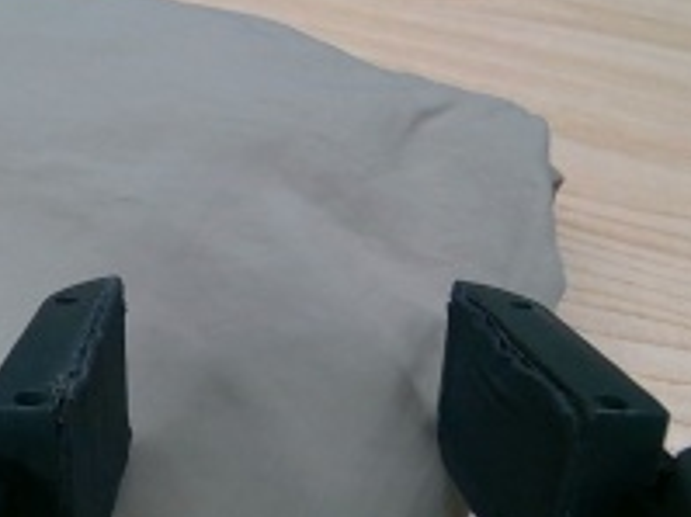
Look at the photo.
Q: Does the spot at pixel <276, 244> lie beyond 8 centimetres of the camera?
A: Yep.
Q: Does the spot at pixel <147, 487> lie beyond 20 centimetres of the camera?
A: Nope.
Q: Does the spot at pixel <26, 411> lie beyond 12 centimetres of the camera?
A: Nope.
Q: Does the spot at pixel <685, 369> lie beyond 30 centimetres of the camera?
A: Nope.
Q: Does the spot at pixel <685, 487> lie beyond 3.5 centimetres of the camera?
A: Yep.
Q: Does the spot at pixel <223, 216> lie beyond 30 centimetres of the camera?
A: Nope.
